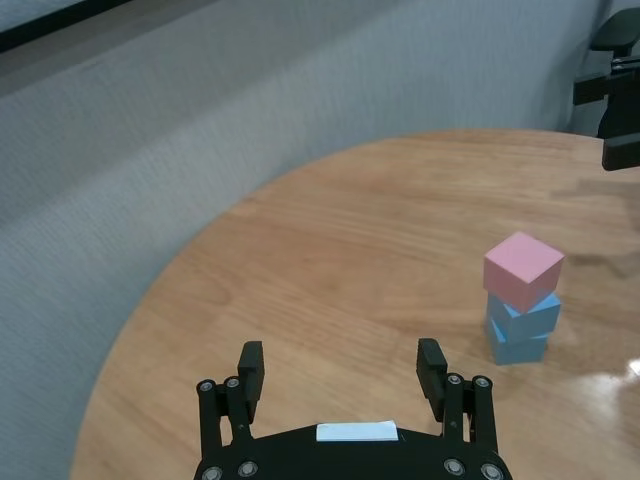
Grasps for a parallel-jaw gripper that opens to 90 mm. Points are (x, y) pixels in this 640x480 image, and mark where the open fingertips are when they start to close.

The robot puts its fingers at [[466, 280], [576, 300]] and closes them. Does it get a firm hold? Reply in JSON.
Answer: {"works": true}

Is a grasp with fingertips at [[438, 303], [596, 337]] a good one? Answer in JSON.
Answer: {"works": false, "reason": "slips"}

